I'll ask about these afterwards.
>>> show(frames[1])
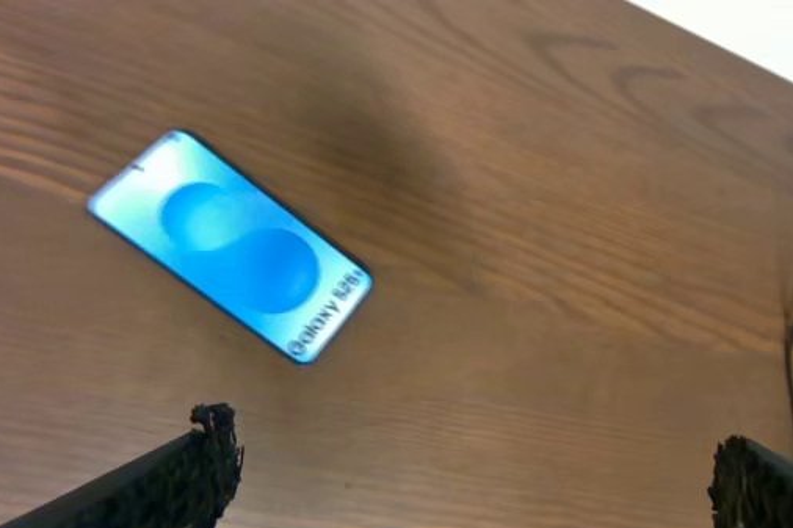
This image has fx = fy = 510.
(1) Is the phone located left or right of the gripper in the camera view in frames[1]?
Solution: left
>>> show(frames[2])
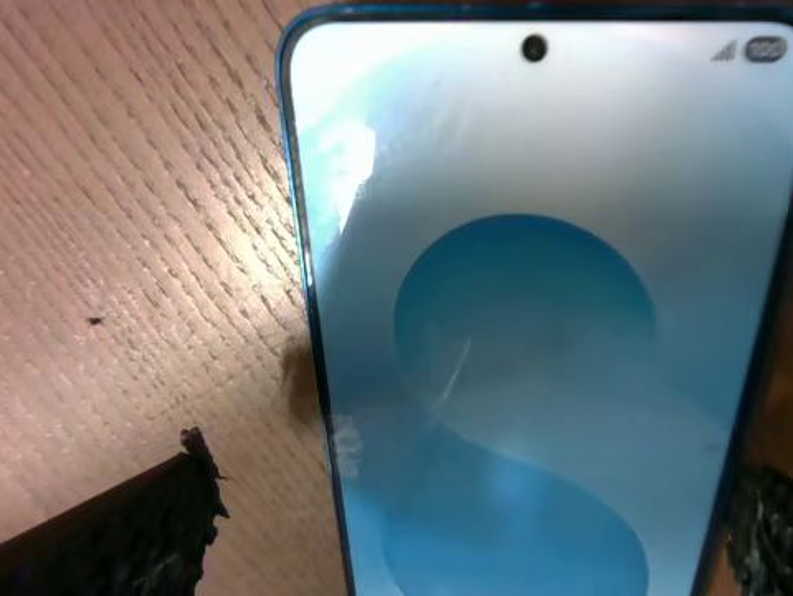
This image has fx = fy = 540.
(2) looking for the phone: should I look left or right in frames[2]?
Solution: right
